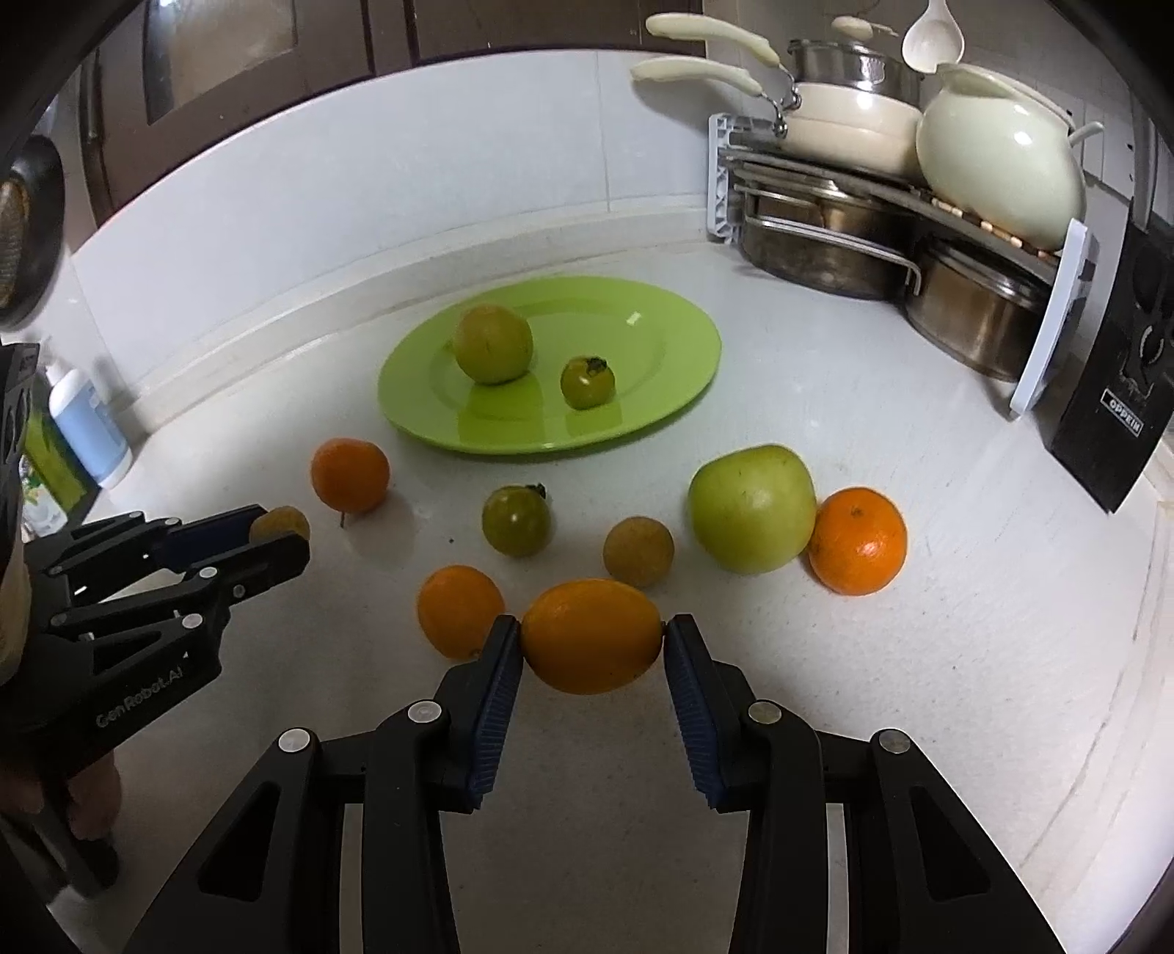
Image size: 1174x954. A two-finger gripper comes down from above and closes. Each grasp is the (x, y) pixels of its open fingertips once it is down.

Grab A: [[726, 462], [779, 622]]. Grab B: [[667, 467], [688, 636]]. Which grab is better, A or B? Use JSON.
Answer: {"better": "A", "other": "slips"}

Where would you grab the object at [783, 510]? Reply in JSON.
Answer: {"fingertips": [[659, 503], [829, 557]]}

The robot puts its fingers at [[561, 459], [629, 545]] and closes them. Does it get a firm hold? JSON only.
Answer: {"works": false, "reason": "misses"}

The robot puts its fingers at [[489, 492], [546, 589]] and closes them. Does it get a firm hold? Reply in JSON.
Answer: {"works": true}

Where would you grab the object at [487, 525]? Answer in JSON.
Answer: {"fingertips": [[464, 549], [578, 515]]}

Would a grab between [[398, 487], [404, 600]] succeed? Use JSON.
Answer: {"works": false, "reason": "finger_hits_object"}

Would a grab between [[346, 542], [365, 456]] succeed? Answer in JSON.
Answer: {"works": true}

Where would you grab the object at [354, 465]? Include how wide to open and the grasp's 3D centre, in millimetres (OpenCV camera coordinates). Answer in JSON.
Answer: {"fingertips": [[310, 500], [418, 490]], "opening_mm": 67, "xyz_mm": [-118, -4, 207]}

